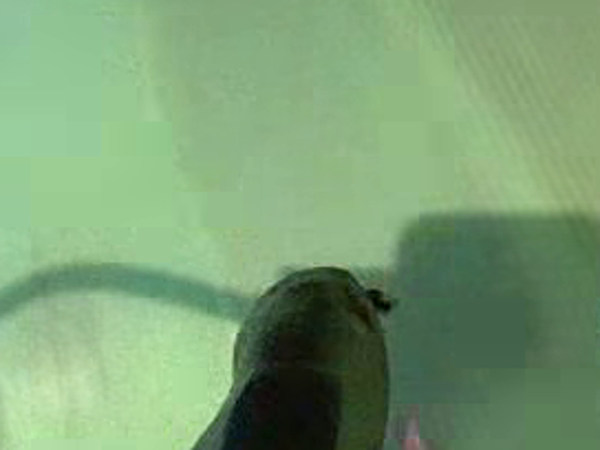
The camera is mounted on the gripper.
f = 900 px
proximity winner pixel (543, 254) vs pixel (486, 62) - pixel (543, 254)
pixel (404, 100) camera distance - 207 mm
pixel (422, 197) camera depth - 193 mm
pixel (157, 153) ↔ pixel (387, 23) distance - 63 mm
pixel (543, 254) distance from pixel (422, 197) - 30 mm
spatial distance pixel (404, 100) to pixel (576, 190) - 46 mm
